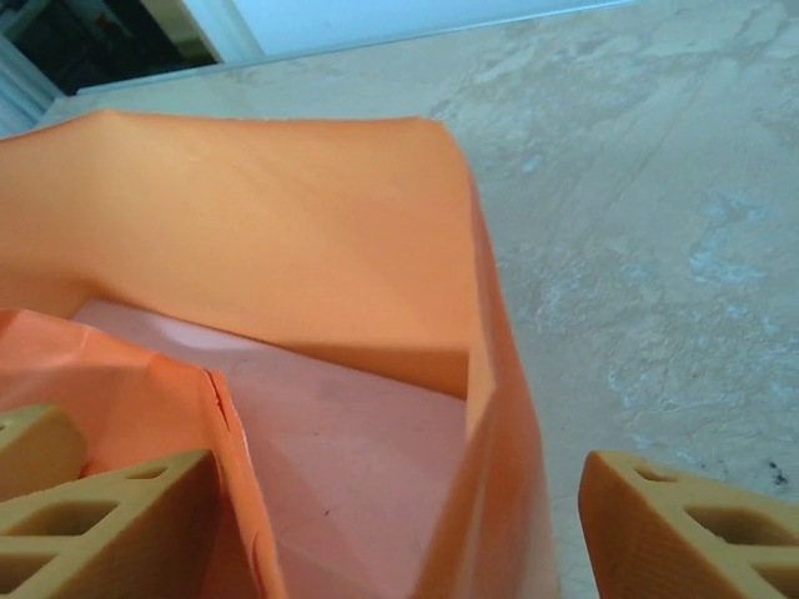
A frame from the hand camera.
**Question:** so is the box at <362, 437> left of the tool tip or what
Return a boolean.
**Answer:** True

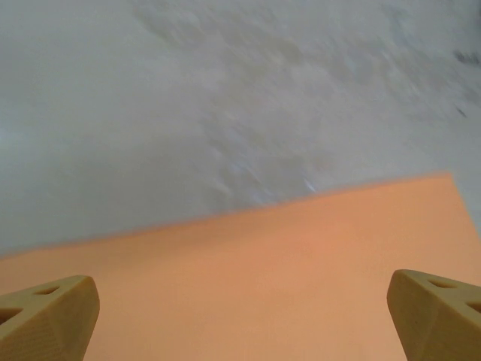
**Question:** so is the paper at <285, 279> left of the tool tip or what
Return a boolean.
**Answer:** False

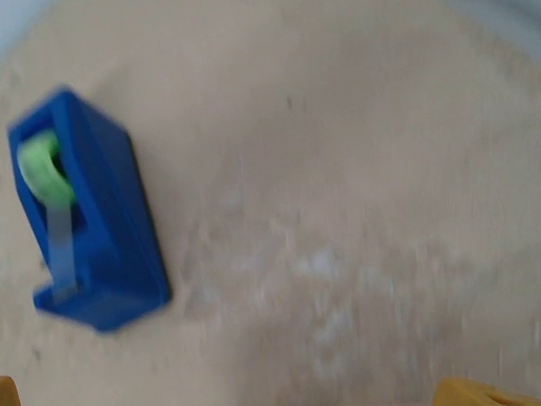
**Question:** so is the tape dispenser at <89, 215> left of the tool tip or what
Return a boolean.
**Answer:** True

